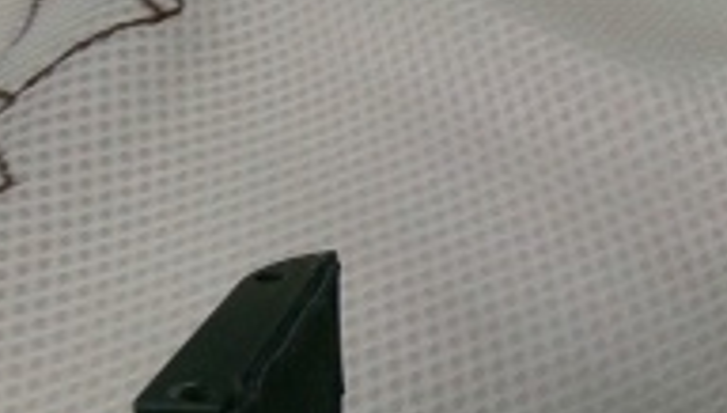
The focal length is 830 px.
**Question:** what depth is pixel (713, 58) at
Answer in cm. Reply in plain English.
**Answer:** 17.7 cm, roughly.

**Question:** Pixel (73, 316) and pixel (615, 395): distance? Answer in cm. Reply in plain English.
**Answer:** Best guess: 10.8 cm.

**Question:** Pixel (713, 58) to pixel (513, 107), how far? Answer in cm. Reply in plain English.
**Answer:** That's roughly 4.7 cm.

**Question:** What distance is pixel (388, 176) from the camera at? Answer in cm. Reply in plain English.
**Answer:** Depth: 17.6 cm.

